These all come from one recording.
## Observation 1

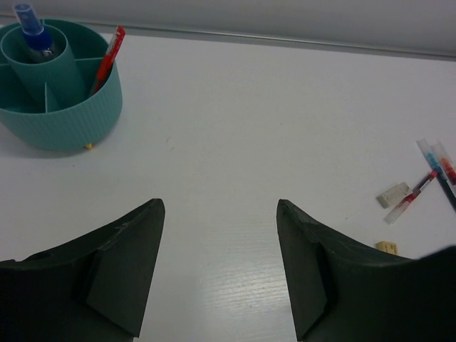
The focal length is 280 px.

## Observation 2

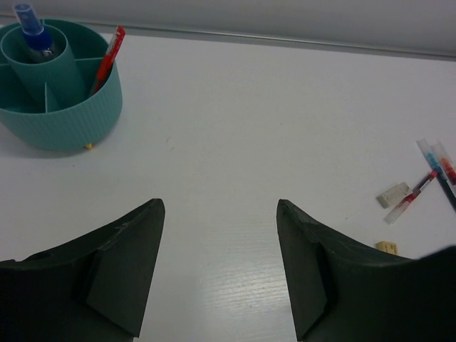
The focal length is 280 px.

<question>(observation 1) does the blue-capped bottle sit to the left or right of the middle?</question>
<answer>left</answer>
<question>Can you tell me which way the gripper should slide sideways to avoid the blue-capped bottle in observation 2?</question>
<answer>right</answer>
